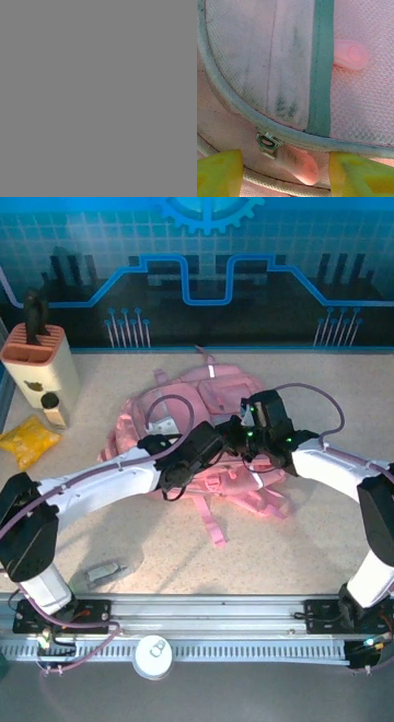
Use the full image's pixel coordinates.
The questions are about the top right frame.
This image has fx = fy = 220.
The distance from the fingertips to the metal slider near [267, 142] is 1 cm.
